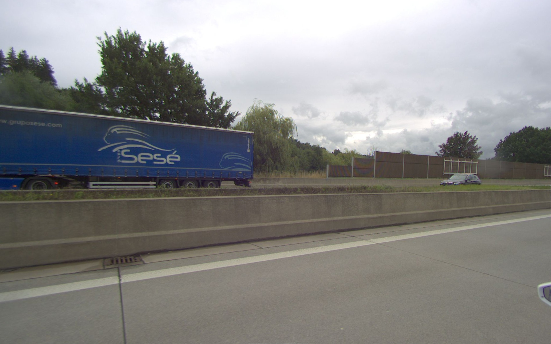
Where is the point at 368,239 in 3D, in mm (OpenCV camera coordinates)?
(2057, 1417, 6378)

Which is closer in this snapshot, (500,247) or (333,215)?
(500,247)

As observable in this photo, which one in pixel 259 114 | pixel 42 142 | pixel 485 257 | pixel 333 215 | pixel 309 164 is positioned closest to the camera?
pixel 485 257

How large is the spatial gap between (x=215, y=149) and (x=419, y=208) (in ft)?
41.0

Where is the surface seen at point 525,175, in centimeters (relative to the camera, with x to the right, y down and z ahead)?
(5535, 28, 6314)

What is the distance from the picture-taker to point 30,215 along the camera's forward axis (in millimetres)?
4501

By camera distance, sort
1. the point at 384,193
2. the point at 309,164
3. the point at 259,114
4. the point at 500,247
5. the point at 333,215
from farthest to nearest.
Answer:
the point at 309,164 > the point at 259,114 > the point at 384,193 > the point at 333,215 > the point at 500,247

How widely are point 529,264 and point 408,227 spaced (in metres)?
3.21

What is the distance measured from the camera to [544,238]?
6931 millimetres

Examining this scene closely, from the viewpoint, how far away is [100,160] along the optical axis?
1480 centimetres

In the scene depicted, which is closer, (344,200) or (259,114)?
(344,200)

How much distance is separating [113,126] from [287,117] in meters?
28.9

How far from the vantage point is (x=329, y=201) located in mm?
7642

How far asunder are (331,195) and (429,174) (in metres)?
42.7

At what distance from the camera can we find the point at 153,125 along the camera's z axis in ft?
53.0

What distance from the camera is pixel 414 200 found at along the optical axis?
963 cm

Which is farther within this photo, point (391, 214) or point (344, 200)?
point (391, 214)

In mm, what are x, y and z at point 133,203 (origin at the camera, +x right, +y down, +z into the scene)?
(-2665, 531, 5225)

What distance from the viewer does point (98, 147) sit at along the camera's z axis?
582 inches

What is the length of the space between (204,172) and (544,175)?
8737 centimetres

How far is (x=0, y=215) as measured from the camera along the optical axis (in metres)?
4.29

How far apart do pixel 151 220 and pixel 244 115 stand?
3334cm

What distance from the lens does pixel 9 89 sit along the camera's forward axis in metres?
26.0
